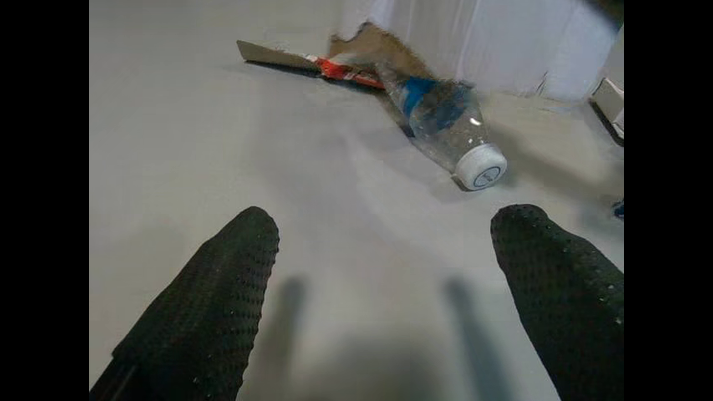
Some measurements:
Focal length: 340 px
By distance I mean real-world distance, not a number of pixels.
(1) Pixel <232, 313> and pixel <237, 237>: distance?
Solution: 1.9cm.
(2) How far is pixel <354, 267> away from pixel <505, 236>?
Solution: 9.5cm.
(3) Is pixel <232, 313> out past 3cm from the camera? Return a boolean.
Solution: True
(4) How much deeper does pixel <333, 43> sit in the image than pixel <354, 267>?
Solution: 11.1cm.
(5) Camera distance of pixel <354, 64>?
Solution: 29.4cm.
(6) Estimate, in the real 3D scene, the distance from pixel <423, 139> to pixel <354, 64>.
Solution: 10.0cm.
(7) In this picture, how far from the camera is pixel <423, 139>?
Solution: 24.6cm.
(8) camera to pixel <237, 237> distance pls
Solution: 8.0cm.
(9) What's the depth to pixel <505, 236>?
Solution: 9.4cm.
